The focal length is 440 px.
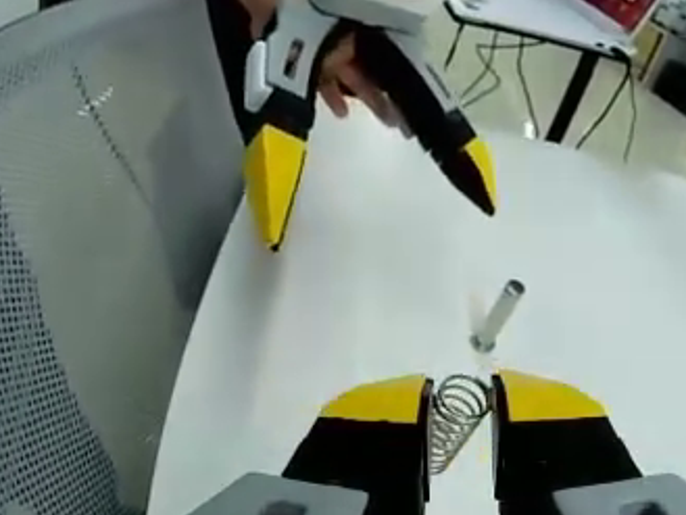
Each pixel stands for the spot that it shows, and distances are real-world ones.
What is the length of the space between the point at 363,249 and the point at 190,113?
16.4 centimetres

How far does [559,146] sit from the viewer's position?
0.524 meters

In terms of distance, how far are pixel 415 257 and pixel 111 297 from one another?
0.218m

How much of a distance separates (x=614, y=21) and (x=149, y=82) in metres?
0.568

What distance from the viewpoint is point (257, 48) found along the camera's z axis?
7.32 inches

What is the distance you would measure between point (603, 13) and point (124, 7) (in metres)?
0.601

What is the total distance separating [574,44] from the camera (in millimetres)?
446

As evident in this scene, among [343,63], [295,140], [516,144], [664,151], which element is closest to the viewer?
[295,140]

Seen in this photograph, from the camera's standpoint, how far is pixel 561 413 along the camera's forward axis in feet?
0.267

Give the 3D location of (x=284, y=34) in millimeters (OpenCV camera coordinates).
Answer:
(-32, -104, 191)

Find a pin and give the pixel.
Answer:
(497,313)

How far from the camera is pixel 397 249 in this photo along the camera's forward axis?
336 mm

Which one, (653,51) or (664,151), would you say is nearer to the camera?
(664,151)

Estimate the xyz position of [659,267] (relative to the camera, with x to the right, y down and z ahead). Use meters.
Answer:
(0.312, 0.022, 0.362)

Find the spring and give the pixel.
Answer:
(457,422)

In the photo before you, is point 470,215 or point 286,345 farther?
point 470,215

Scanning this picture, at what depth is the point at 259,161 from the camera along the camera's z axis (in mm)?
177

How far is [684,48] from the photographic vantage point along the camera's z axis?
10.608ft

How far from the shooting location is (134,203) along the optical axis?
0.255m
